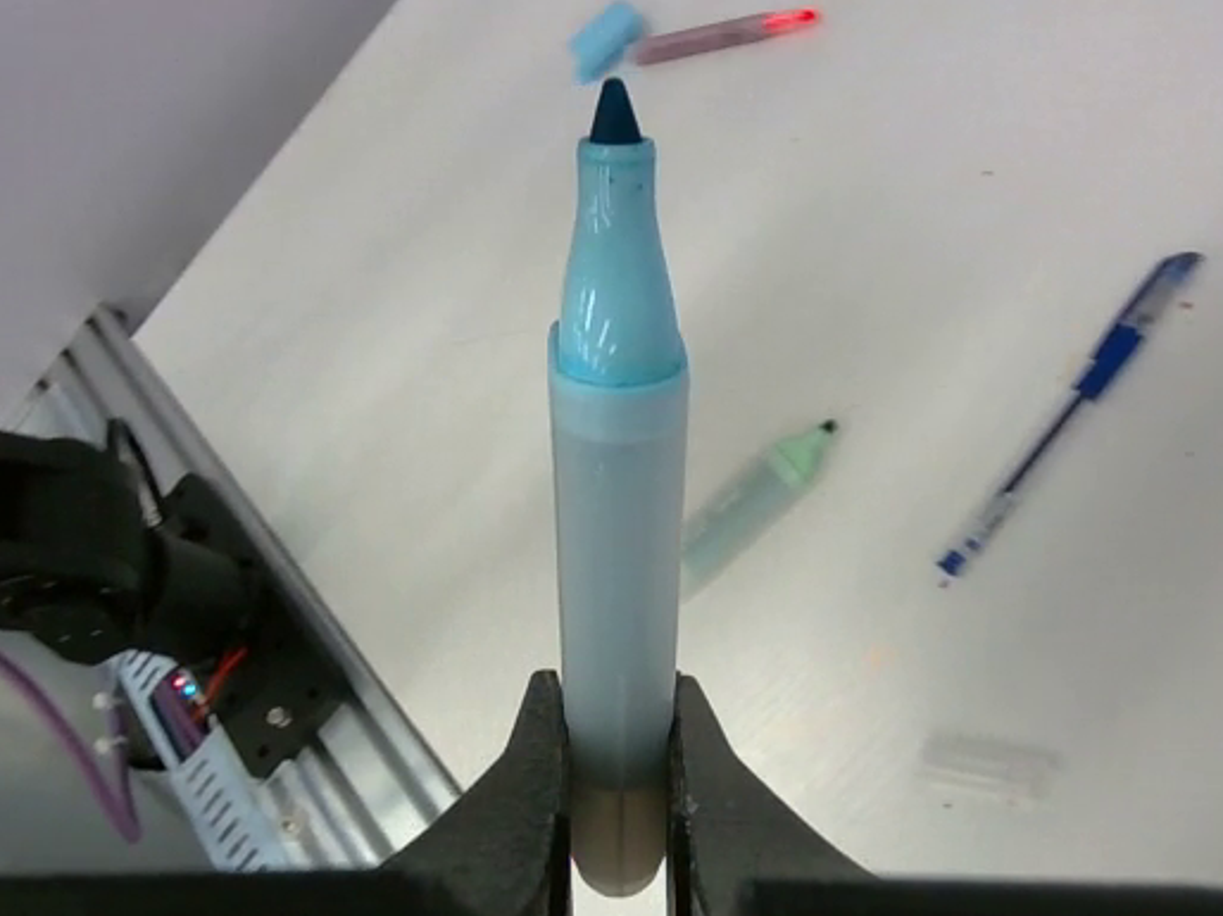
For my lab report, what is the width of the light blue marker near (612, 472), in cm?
approx. 1.3 cm

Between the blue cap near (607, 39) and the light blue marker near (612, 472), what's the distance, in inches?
approx. 19.6 in

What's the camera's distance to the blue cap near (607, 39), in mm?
approx. 504 mm

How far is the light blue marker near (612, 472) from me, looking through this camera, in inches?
approx. 3.6 in

